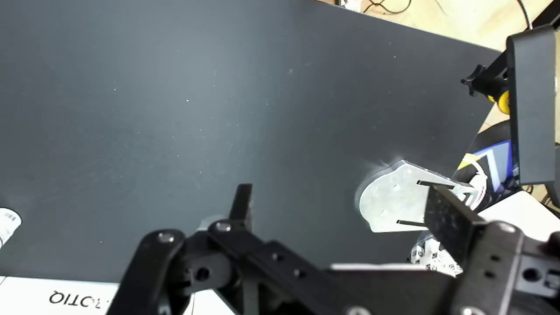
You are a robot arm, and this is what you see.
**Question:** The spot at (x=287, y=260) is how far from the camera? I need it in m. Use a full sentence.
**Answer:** The range from the camera to the spot at (x=287, y=260) is 0.090 m.

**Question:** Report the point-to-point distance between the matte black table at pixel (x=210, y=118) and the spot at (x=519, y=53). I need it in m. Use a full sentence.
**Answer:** Between the matte black table at pixel (x=210, y=118) and the spot at (x=519, y=53), the distance is 0.469 m.

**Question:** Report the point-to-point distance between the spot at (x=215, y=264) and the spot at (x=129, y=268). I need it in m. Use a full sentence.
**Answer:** Taking depth into account, the spot at (x=215, y=264) and the spot at (x=129, y=268) are 0.030 m apart.

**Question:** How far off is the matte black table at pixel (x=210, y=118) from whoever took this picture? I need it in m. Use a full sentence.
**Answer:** The picture puts the matte black table at pixel (x=210, y=118) at a depth of 0.601 m.

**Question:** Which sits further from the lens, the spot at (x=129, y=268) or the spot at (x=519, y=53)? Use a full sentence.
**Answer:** Comparing how far the spot at (x=519, y=53) and the spot at (x=129, y=268) are from the camera, the farther is the spot at (x=519, y=53).

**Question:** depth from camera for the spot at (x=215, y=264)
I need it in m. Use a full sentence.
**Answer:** The distance between the lens and the spot at (x=215, y=264) is 0.114 m.

